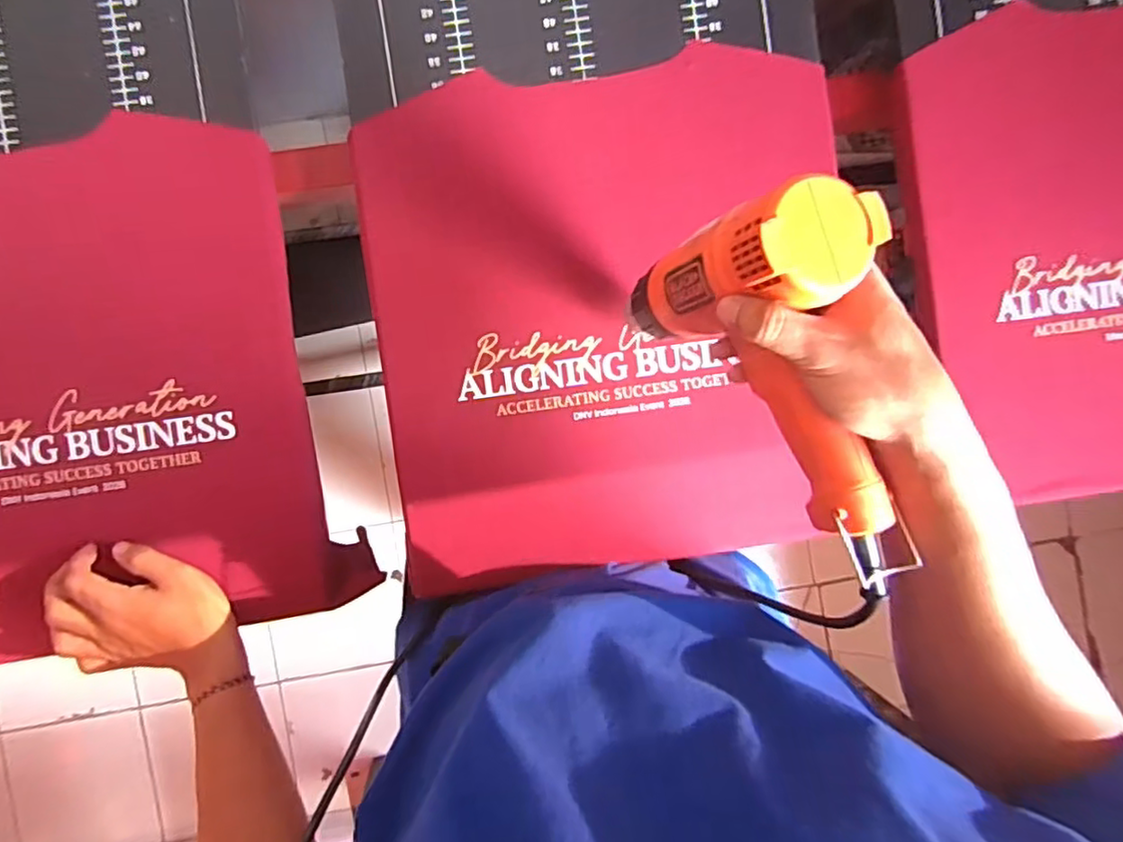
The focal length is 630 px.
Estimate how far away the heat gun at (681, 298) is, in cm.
37.5
